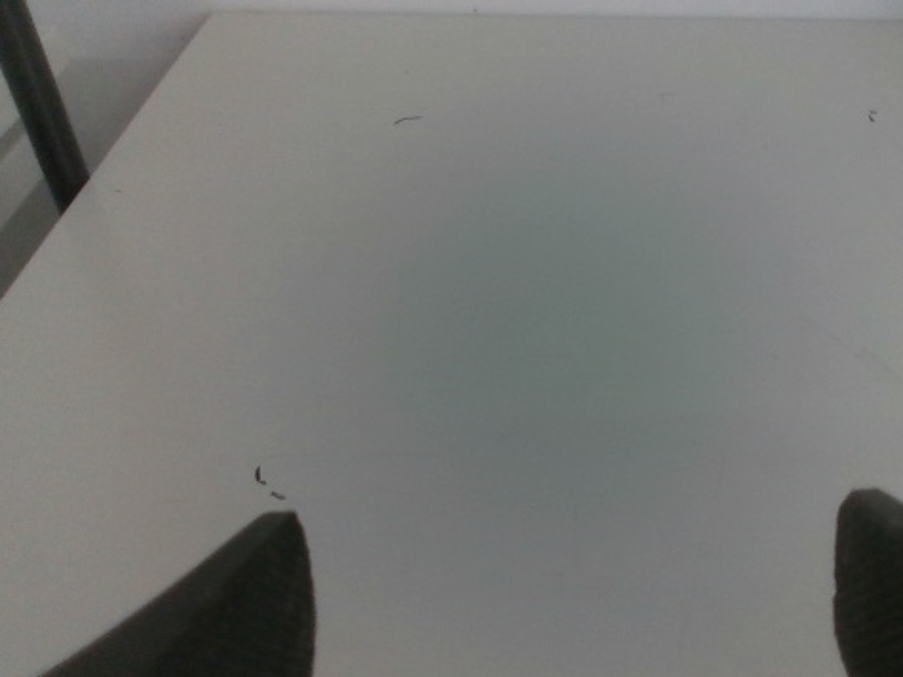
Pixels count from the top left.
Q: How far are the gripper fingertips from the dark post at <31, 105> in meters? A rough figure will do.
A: About 0.38 m
